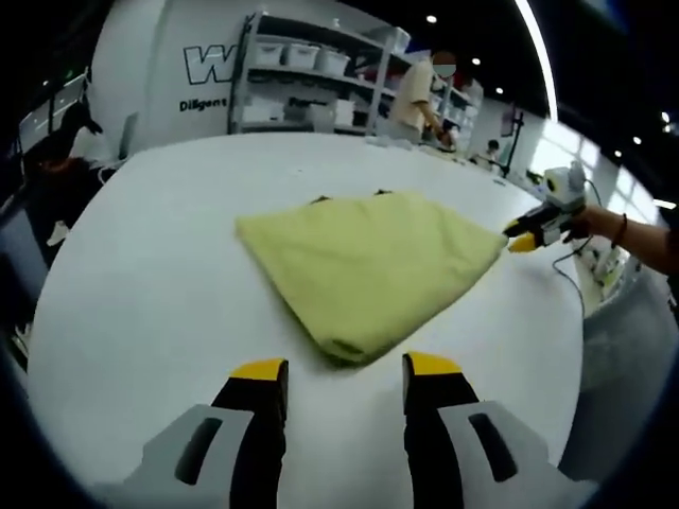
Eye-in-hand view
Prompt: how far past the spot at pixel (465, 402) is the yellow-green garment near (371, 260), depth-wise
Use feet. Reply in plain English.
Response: Just about 0.5 ft.

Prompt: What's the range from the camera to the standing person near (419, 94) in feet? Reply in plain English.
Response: Roughly 3.9 ft.

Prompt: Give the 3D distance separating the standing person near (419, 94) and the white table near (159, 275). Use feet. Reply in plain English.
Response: Around 5.5 ft.

